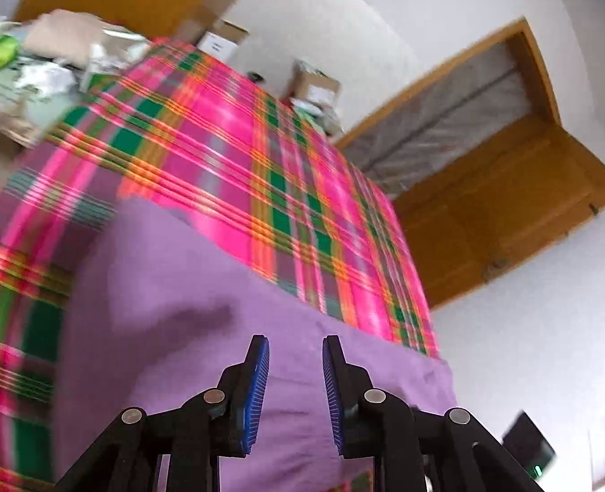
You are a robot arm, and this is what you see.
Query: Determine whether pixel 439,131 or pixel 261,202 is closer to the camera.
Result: Checking pixel 439,131 against pixel 261,202, the one with less depth is pixel 261,202.
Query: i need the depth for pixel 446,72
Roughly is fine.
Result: The z-distance from the camera to pixel 446,72 is 117cm.
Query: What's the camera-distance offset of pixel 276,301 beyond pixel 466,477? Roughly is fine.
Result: The front-to-back separation from pixel 466,477 back to pixel 276,301 is 22cm.
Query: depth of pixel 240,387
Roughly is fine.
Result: Relative to the camera, pixel 240,387 sits at a depth of 8cm.
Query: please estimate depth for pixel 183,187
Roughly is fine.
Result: The image puts pixel 183,187 at a depth of 26cm.
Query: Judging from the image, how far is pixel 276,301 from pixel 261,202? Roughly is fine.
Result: Measured in 3D, the distance from pixel 276,301 to pixel 261,202 is 14cm.
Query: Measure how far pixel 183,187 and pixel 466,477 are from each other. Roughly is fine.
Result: The distance separating pixel 183,187 and pixel 466,477 is roughly 30cm.
